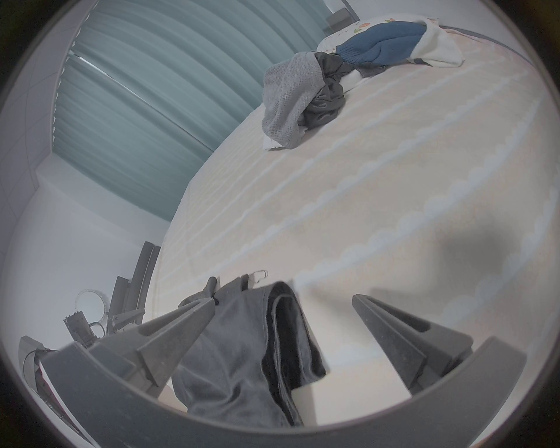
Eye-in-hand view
Comparing the point at 287,308 with the point at 220,111, the nearer to the camera is the point at 287,308.
Comparing the point at 162,250 with the point at 183,149, the nearer to the camera is the point at 162,250.
Depth-wise, of the point at 359,352 and the point at 163,301, the nearer is the point at 359,352.
The camera's distance to the point at 263,347 comes out to 5.0 in.
The segment joining the point at 220,111 and the point at 287,308 has a length of 62.1 in.
